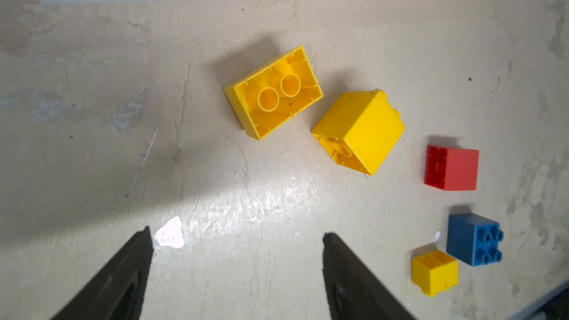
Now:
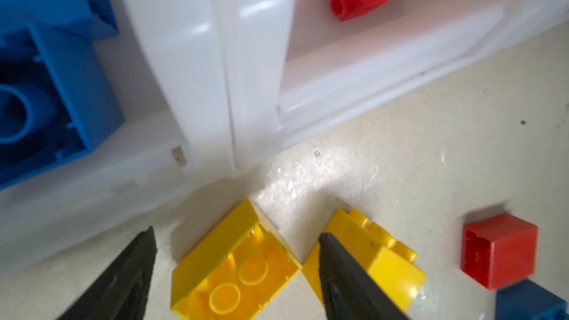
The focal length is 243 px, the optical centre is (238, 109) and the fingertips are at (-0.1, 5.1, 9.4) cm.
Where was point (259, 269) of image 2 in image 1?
[295, 87]
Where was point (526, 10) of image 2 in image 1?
out of view
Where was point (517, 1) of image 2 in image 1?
out of view
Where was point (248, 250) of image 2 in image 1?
[290, 67]
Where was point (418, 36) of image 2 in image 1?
out of view
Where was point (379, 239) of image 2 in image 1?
[376, 92]
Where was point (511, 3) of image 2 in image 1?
out of view
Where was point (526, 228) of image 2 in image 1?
[470, 151]
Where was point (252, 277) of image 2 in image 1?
[289, 91]
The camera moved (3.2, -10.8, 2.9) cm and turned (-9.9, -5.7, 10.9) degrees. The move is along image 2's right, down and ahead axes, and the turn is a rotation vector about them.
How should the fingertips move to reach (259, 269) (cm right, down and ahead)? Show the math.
Same point in image 1: (295, 87)
Lens distortion: small
Corrected for the turn = (295, 87) rotated by (9.9, 5.7, -10.9) degrees = (314, 29)
Shift in y = 29 − 269 = -240 px
Pixels from centre = 29 − 109 = -80 px
Depth = (focal length × move down − pixels from centre × move ahead) / shift = (243 × (-10.8) − (-80) × 2.9) / (-240) = (-2624.4 − (-232)) / (-240) = -2392.4 / (-240) = 10.0 cm
Right of the camera ≈ 0.9 cm
Down from the camera ≈ 6.2 cm
From the fingertips = (right, down, depth) − fingertips = (0.9, 6.2, 10.0) − (-0.1, 5.1, 9.4) = (1.0, 1.1, 0.6) cm
Between the fingers? maybe
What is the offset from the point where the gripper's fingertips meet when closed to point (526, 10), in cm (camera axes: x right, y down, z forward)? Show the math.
Same point in image 1: out of view, so can't triangulate
Depth by eye ≈ 8.1 cm
Right of the camera ≈ 9.7 cm
Down from the camera ≈ -3.1 cm
From the fingertips = (right, down, depth) − fingertips = (9.7, -3.1, 8.1) − (-0.1, 5.1, 9.4) = (9.8, -8.2, -1.3) cm
Between the fingers? no
